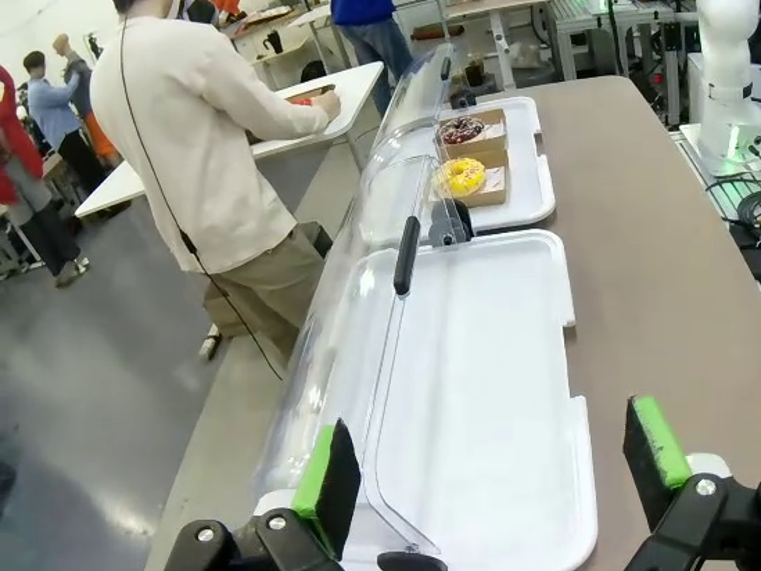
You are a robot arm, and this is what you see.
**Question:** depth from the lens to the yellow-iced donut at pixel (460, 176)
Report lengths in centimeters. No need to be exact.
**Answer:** About 83 cm from the camera.

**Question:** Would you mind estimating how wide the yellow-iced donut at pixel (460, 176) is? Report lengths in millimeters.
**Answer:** Probably around 64 mm.

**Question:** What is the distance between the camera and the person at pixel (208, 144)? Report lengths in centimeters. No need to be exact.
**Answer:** Maybe 89 cm.

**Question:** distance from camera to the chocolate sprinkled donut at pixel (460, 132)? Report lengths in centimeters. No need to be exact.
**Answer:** It's roughly 94 cm from the lens.

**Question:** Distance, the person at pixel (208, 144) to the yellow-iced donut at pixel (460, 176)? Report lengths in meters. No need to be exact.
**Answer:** Around 0.50 m.

